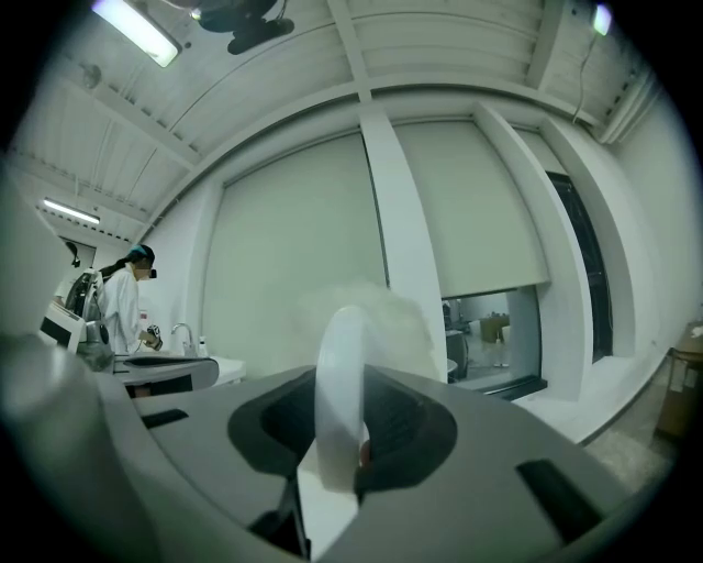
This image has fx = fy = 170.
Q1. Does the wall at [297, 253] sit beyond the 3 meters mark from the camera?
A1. nope

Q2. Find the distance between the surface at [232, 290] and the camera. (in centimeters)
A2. 115.7 centimeters

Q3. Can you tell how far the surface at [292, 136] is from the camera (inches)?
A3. 43.9 inches

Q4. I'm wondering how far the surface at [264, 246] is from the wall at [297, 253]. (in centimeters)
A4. 31.2 centimeters

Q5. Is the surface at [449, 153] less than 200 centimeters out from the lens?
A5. yep

